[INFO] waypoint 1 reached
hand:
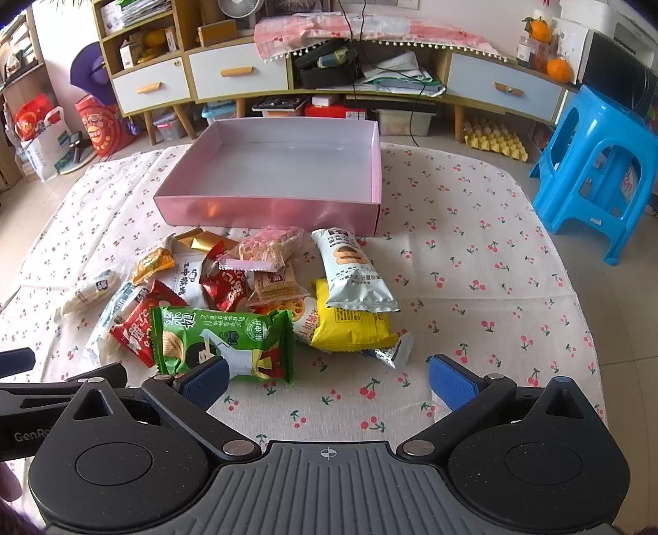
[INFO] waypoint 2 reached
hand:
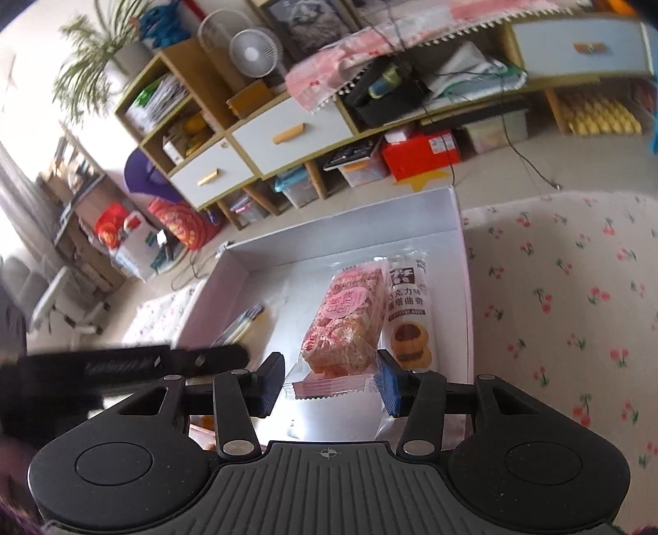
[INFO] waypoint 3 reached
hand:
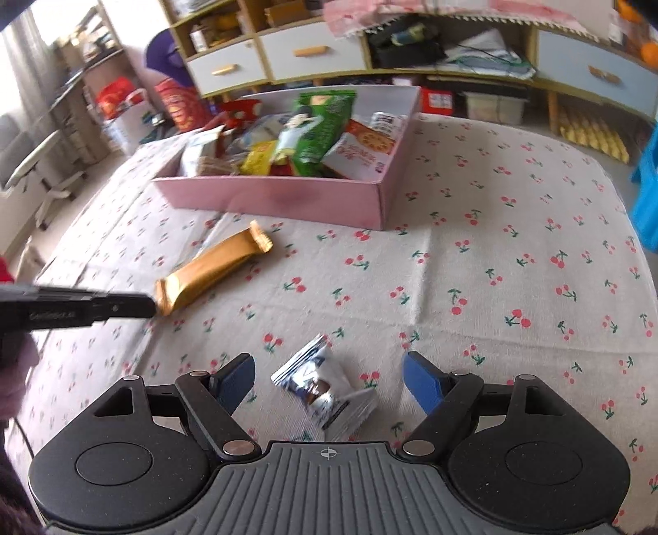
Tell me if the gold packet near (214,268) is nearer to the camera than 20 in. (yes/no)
Yes
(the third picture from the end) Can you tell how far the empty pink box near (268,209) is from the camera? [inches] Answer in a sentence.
Seen from the camera, the empty pink box near (268,209) lies at a depth of 11.7 in.
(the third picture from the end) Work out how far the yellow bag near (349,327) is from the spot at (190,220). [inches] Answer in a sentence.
The 3D distance between the yellow bag near (349,327) and the spot at (190,220) comes to 8.8 in.
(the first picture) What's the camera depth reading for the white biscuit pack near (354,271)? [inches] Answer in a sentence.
The distance from the camera to the white biscuit pack near (354,271) is 8.1 in.
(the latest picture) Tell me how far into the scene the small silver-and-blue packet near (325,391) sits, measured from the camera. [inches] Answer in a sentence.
Looking through the camera, the small silver-and-blue packet near (325,391) is about 5.7 in away.
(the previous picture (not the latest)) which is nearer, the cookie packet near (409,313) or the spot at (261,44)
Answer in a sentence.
The nearer to the camera, of the cookie packet near (409,313) and the spot at (261,44), is the cookie packet near (409,313).
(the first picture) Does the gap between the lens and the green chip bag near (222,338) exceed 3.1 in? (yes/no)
Yes
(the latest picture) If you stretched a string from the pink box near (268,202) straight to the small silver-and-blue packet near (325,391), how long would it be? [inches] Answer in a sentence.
The actual distance between the pink box near (268,202) and the small silver-and-blue packet near (325,391) is close to 6.5 in.
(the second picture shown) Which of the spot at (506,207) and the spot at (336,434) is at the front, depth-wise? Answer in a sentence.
Comparing how far the spot at (506,207) and the spot at (336,434) are from the camera, the nearer is the spot at (336,434).
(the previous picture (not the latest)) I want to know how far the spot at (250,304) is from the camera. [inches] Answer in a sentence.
Looking through the camera, the spot at (250,304) is about 12.2 in away.
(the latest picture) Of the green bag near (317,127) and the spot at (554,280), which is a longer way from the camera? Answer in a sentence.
Of the two, the green bag near (317,127) and the spot at (554,280), the farther is the green bag near (317,127).
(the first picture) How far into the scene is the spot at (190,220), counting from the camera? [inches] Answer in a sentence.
The depth of the spot at (190,220) is 12.4 in.
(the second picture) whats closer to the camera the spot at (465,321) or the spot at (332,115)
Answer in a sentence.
Of the spot at (465,321) and the spot at (332,115), the lower depth value goes to the spot at (465,321).
